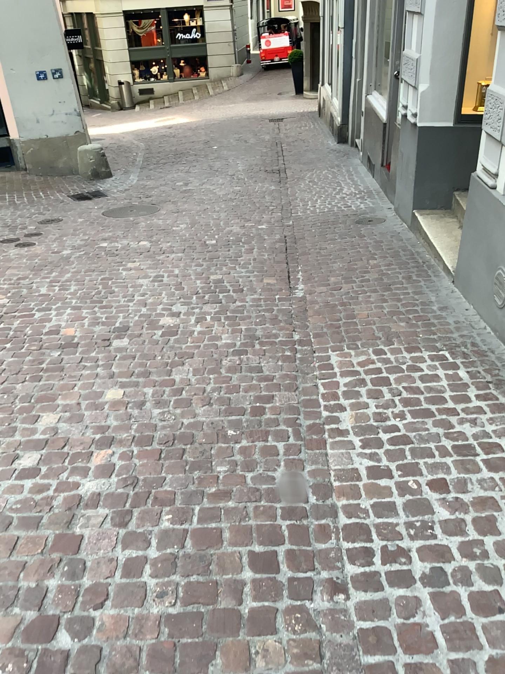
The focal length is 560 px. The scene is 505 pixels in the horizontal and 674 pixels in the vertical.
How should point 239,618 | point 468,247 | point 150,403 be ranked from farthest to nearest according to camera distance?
point 468,247, point 150,403, point 239,618

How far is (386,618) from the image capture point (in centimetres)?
164

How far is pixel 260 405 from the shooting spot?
2.75 meters

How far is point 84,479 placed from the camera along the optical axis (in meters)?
2.27

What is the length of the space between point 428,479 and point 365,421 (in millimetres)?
461

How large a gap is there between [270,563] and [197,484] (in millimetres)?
501

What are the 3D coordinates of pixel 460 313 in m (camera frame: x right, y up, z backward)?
(1.31, 0.10, -3.51)

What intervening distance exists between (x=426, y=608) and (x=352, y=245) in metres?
3.71

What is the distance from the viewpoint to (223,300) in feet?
13.4

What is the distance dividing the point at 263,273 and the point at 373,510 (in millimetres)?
2744

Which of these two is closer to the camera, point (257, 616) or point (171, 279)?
point (257, 616)

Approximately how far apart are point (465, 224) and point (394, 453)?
202 centimetres

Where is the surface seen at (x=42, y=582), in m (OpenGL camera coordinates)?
(-0.67, -0.81, -1.81)

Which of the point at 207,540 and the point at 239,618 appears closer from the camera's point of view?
the point at 239,618

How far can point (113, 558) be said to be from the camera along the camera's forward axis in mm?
1886

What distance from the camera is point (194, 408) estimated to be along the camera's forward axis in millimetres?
2760

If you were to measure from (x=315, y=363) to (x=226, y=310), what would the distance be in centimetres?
100

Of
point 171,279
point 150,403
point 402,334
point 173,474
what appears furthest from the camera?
point 171,279

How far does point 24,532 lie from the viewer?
6.58 ft

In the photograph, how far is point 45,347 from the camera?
3480 millimetres

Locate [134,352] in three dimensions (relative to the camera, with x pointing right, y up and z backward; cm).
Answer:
(-70, -14, -335)

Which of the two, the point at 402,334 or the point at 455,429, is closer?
the point at 455,429

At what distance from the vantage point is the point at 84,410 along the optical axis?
9.09 feet
